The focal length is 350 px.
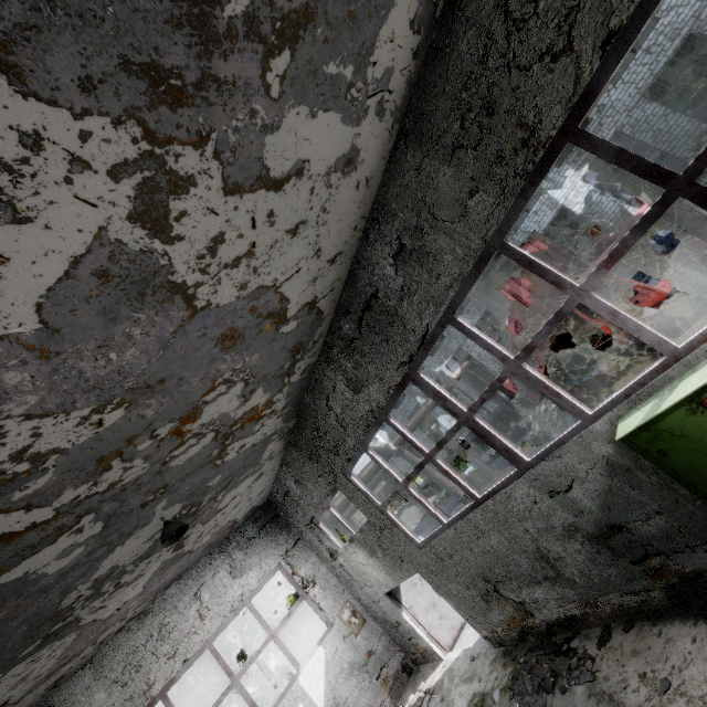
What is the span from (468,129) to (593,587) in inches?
279

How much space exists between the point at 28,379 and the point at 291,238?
116 inches

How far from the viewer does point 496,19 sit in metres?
3.64

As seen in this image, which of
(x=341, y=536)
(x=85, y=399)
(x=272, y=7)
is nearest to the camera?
(x=272, y=7)

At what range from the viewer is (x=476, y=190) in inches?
174

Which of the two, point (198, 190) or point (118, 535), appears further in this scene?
point (118, 535)

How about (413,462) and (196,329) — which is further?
(413,462)

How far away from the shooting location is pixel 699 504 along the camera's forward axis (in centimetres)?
431

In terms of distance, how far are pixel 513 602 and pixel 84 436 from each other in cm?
801

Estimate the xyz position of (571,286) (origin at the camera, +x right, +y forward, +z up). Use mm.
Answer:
(2616, 4238, 801)

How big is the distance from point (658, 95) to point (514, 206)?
41156 mm

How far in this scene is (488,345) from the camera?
5191mm

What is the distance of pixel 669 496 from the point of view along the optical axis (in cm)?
448

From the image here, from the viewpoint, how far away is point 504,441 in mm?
5727

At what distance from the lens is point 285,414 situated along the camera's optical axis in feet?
27.8

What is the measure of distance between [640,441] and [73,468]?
6.49 metres

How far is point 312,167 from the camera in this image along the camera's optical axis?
392cm

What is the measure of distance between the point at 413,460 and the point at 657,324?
10.0m

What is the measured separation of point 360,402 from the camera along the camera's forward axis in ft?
24.3

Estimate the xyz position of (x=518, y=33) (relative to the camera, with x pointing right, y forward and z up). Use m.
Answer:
(1.67, 3.58, 3.24)

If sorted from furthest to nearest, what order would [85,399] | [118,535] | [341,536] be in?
[341,536]
[118,535]
[85,399]

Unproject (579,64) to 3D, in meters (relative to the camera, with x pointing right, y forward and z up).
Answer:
(2.18, 3.41, 2.79)

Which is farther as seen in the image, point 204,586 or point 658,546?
point 204,586
